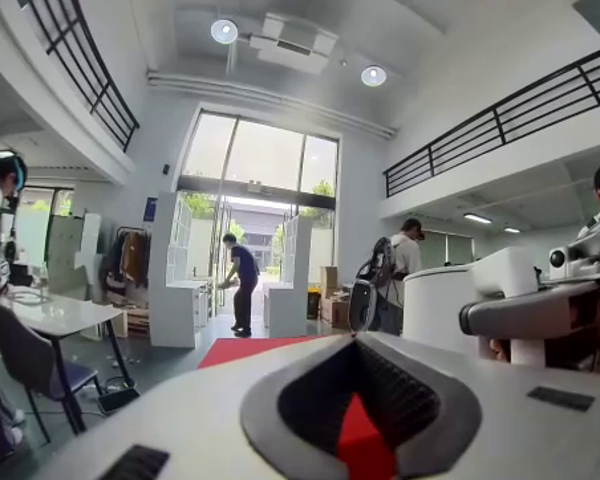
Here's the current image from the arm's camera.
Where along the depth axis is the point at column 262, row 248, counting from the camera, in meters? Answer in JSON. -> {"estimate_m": 3.665}
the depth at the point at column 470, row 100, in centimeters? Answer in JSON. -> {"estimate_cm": 193.3}
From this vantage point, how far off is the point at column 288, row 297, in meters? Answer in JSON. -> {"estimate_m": 2.558}
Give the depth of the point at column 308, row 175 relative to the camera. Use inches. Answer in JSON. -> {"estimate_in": 146.0}
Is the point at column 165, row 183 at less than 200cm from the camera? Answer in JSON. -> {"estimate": false}
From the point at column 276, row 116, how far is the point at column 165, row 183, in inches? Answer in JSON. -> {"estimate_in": 88.0}
